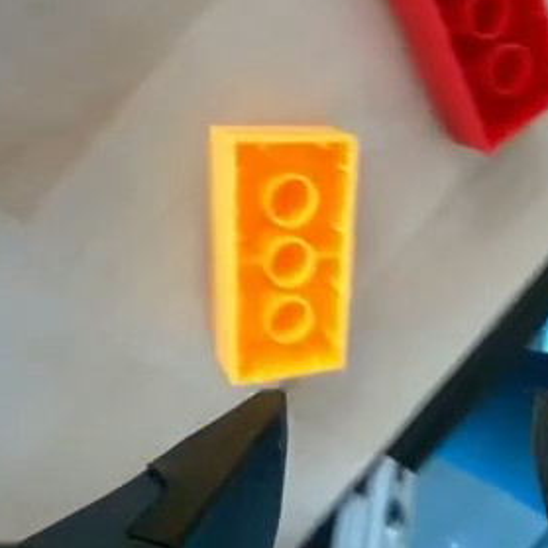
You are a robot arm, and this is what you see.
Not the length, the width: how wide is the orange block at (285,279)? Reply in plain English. In reality, the orange block at (285,279) is 3.8cm wide.
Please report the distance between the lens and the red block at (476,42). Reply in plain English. The red block at (476,42) lies at roughly 16.8cm from the camera.
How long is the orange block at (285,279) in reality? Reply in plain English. The longest measurement of the orange block at (285,279) is around 6.7cm.
